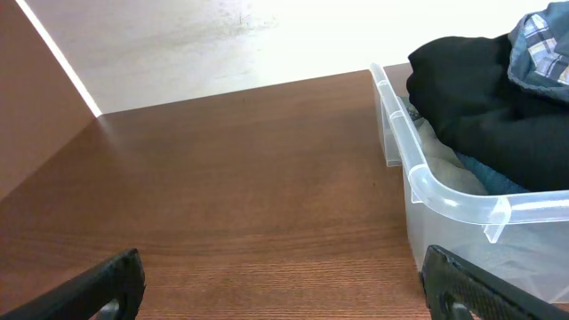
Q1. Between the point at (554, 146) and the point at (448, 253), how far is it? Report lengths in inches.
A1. 5.9

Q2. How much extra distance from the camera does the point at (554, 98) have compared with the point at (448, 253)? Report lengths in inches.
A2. 4.3

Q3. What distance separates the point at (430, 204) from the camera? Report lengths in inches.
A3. 5.3

